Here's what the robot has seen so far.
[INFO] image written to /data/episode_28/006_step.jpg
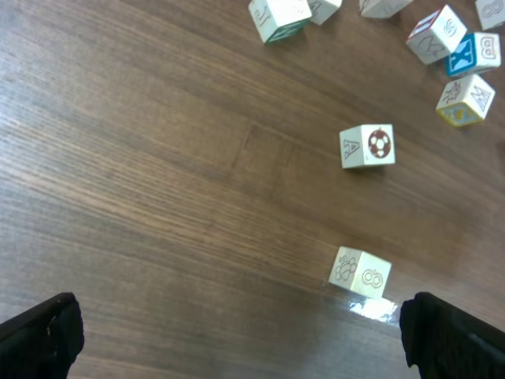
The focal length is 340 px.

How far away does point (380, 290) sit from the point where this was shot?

About 25.4 centimeters

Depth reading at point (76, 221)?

About 21.2 centimeters

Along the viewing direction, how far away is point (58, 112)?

About 21.1 centimeters

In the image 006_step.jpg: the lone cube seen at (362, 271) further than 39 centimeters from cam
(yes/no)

No

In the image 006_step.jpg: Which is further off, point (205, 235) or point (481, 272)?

Point (481, 272)

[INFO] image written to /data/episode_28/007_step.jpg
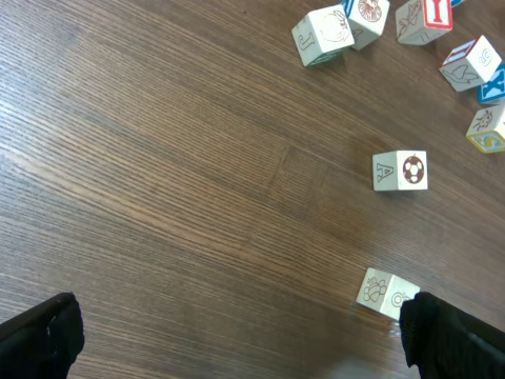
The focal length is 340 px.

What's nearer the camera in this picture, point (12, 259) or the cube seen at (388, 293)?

Point (12, 259)

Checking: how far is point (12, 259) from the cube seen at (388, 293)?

About 25.2 centimeters

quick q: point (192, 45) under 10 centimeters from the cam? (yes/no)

No

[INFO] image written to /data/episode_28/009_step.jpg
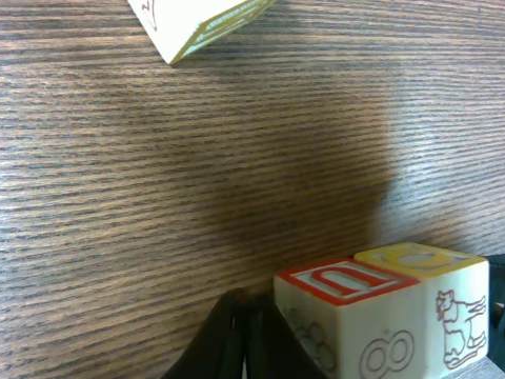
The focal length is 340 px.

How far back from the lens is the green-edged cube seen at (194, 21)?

About 6.3 centimeters

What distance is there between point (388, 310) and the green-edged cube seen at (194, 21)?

About 7.9 centimeters

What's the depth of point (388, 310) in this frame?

About 8.5 centimeters

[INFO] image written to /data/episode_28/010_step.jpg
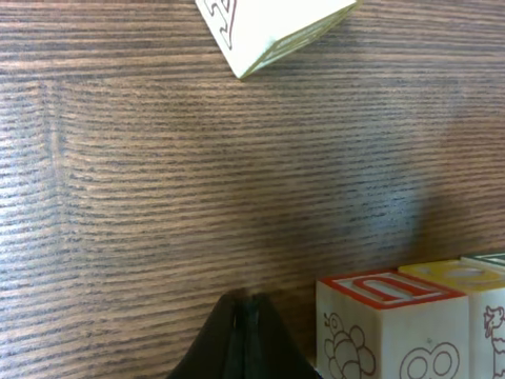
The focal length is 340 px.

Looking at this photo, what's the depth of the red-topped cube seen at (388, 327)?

About 8.1 centimeters

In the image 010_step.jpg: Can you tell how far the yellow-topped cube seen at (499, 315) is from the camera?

About 9.2 centimeters

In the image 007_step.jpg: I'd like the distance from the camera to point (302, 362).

About 26.0 centimeters

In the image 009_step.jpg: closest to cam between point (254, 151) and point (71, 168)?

Point (71, 168)

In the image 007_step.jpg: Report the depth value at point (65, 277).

About 20.8 centimeters

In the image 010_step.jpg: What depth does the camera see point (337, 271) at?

About 11.2 centimeters

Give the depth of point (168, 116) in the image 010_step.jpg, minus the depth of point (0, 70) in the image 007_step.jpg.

-10.8 centimeters

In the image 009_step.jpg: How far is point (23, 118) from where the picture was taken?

About 7.4 centimeters

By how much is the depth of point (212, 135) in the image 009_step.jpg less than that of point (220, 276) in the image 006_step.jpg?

14.9 centimeters

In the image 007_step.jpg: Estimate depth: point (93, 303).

About 21.3 centimeters

